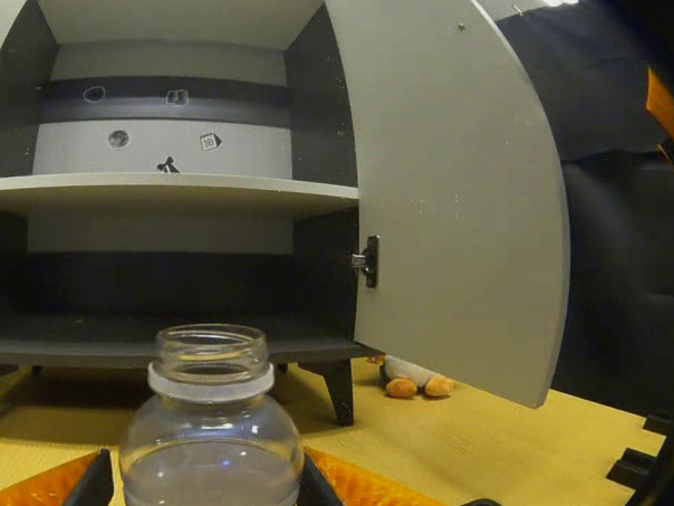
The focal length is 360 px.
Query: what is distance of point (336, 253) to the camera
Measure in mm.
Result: 483 millimeters
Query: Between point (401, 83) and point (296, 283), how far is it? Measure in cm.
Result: 39.5 centimeters
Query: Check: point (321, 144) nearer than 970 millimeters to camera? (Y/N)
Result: Y
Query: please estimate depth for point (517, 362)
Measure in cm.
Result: 23.2 centimeters
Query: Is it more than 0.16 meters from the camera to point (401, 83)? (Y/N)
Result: Y
